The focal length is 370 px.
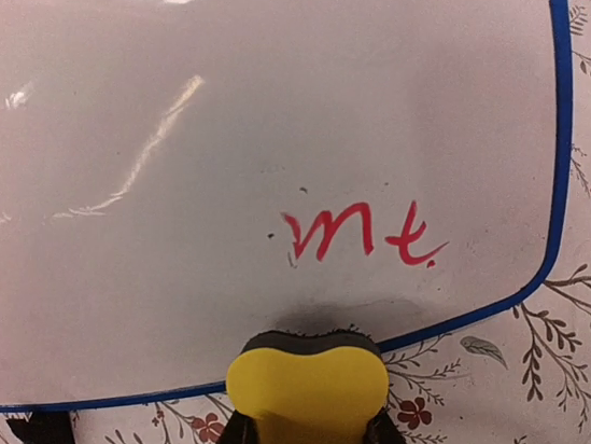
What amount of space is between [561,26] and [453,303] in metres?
0.096

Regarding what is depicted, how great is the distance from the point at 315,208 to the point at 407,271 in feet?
0.123

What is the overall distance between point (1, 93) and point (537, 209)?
15.6 centimetres

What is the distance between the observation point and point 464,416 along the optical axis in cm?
12.6

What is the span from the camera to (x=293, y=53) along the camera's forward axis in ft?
0.238

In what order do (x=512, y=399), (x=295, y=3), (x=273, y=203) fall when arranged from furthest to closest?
(x=512, y=399), (x=273, y=203), (x=295, y=3)

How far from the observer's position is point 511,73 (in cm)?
7.7

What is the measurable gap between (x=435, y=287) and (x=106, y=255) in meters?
0.102

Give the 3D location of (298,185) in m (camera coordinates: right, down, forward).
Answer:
(0.001, -0.009, 0.089)

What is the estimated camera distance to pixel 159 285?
10.2 centimetres

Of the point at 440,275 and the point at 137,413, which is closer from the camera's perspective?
the point at 440,275

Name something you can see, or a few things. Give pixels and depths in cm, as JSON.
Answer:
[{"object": "yellow eraser", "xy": [307, 403], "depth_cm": 7.8}]

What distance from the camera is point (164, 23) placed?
0.217ft

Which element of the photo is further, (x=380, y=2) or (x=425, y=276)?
(x=425, y=276)

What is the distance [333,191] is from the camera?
0.300 ft

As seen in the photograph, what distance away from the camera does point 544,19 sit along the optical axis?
68 millimetres

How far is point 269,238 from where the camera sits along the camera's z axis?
9.7 centimetres

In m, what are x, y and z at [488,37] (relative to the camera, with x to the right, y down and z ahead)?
(0.046, -0.044, 0.072)
